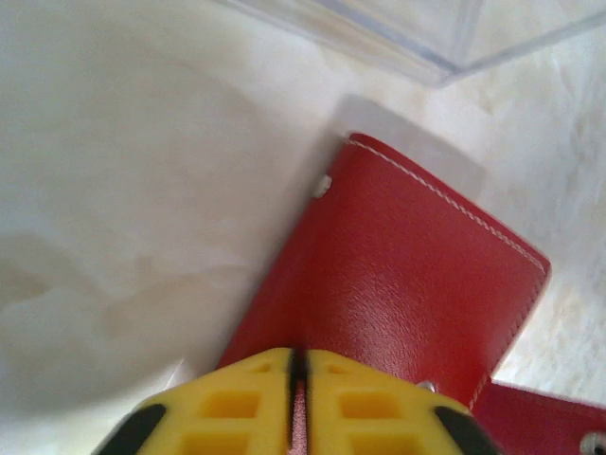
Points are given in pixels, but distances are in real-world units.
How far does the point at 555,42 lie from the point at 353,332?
0.451ft

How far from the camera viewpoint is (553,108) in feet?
0.52

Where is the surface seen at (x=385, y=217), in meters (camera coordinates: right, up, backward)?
(0.023, 0.003, -0.097)

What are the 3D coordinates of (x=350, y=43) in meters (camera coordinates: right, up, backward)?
(0.013, 0.046, -0.090)

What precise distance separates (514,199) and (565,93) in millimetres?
50

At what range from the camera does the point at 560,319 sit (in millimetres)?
264

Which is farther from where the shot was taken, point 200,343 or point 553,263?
point 553,263

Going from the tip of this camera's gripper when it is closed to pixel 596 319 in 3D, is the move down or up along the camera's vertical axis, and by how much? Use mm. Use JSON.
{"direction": "down", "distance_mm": 45}

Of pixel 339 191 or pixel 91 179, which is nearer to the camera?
pixel 91 179

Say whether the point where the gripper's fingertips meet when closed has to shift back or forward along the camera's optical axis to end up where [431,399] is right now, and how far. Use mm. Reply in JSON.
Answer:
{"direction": "back", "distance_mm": 28}

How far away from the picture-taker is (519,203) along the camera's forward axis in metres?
0.17

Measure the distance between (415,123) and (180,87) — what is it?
7.1 cm

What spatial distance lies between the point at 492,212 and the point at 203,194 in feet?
0.42

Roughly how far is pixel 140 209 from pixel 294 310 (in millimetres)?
44

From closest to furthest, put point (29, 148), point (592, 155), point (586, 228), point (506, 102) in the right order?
point (29, 148) → point (506, 102) → point (592, 155) → point (586, 228)

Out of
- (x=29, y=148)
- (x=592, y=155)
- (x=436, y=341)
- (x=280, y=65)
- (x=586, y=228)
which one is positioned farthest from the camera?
(x=586, y=228)

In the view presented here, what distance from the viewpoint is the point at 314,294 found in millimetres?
94

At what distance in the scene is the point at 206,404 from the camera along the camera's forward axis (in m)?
0.07

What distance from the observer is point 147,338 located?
0.281 feet

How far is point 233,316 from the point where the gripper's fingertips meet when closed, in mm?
21

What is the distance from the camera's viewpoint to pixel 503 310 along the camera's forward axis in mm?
114

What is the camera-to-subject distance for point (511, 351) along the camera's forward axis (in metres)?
0.23

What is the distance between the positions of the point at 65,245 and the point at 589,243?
297mm

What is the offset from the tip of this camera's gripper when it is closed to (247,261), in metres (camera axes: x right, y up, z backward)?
(-0.013, 0.027, -0.001)

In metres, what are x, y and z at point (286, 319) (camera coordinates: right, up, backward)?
(-0.003, -0.022, -0.093)

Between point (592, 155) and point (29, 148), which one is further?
point (592, 155)

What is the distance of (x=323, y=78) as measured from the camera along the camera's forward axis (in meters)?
0.09
